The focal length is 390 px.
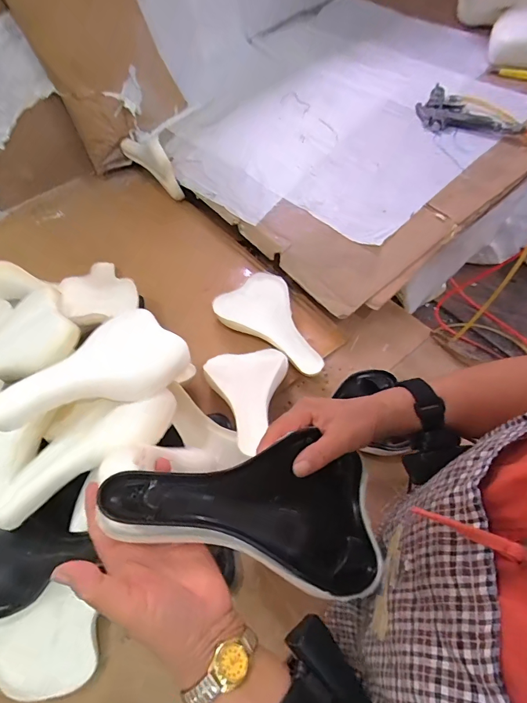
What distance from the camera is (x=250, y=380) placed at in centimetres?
61.4

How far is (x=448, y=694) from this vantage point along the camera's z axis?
202 millimetres

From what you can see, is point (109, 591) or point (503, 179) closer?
point (109, 591)

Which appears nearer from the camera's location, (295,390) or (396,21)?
(295,390)

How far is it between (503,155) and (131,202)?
2.793ft

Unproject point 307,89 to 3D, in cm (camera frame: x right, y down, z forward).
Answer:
(11.5, -68.9, 102.6)

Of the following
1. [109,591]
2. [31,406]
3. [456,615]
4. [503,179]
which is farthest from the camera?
[503,179]

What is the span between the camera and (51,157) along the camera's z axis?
3.243 feet

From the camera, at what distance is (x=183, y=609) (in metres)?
0.262

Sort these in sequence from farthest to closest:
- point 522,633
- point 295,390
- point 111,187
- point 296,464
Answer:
point 111,187 > point 295,390 > point 296,464 > point 522,633

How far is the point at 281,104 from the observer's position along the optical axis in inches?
39.96

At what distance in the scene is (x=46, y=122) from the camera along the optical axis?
3.104ft

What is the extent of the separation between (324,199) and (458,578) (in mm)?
724

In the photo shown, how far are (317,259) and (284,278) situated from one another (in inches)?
2.85

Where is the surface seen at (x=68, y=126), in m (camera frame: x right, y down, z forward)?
(-0.497, -0.569, 0.971)

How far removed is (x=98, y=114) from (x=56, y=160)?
164mm

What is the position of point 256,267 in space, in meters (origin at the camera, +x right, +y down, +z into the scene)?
(-0.015, -0.179, 0.827)

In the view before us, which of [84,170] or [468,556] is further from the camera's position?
[84,170]

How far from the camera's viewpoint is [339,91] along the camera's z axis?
966 mm

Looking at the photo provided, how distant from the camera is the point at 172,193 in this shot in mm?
959

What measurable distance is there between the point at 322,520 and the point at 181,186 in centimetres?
84.8

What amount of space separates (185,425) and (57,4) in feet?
3.849

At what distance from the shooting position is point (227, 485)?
1.059 ft
